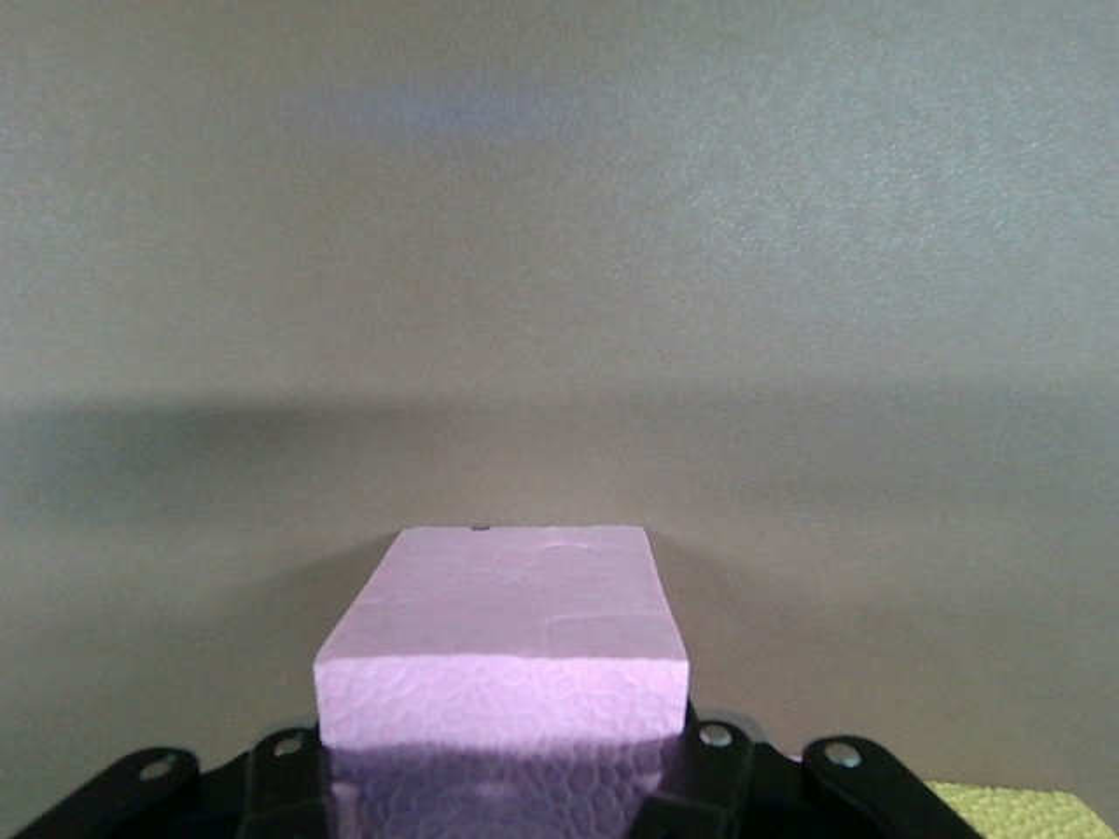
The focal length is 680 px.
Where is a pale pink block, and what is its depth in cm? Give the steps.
Location: (521, 638)
Edge pixels: (325, 642), (680, 638)
Size in the image = sqrt((680 - 325)**2 + (642 - 638)**2) = 355 px
Real size ~ 5.8 cm
Depth = focal length * real size / size in the image = 680 * 5.8 / 355 = 11.1 cm
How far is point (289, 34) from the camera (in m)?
0.15
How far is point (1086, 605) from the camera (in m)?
0.17
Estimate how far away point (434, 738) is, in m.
0.11
